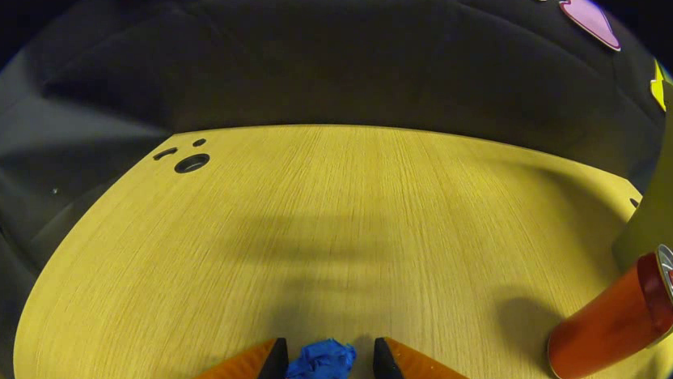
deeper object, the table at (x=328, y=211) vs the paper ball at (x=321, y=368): the table
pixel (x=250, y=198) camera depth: 26 cm
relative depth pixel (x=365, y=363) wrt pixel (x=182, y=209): -13 cm
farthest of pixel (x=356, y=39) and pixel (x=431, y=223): pixel (x=356, y=39)
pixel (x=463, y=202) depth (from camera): 27 cm
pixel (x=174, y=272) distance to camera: 18 cm
